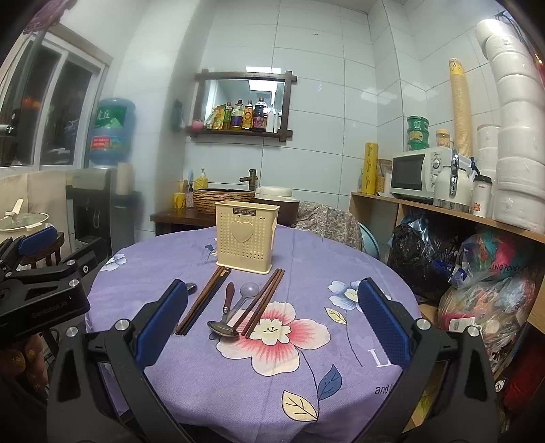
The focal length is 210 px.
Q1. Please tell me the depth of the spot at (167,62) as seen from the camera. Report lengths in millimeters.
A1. 916 millimeters or so.

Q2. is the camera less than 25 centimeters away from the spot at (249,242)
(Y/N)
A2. N

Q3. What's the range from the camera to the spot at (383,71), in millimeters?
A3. About 1185 millimeters.

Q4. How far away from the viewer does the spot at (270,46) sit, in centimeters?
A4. Looks like 127.8 centimeters.

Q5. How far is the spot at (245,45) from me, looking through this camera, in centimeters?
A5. The camera is 127.0 centimeters from the spot at (245,45).

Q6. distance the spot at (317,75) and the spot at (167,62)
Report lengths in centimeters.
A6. About 111.9 centimeters apart.

